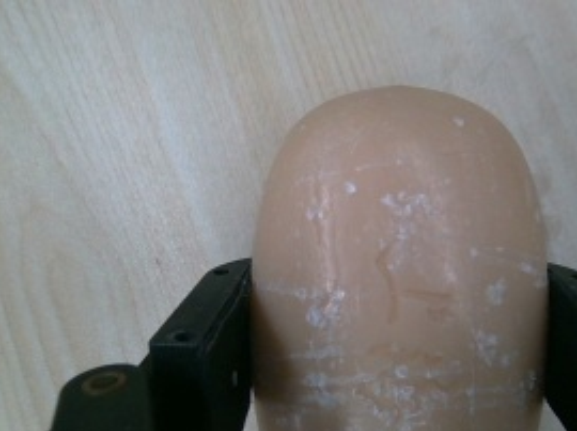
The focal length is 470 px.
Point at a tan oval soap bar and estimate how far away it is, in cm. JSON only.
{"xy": [400, 304], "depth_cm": 7.2}
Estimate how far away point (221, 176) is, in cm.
11.5
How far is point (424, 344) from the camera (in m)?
0.071
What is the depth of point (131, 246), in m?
0.115
